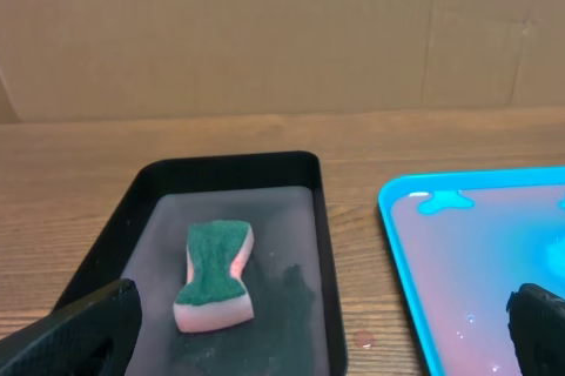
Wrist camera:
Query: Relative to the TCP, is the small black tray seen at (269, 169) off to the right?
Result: No
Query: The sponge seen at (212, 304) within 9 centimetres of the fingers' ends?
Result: No
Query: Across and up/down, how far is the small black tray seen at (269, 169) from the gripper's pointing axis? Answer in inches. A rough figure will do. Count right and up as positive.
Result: (-2, -5)
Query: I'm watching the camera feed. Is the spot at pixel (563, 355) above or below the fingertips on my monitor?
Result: Below
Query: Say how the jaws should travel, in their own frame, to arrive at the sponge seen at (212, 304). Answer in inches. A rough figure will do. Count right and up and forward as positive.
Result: (-3, -5, 5)
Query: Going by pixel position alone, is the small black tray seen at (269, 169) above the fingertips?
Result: Yes
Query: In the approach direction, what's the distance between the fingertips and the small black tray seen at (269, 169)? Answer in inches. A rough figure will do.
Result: 12
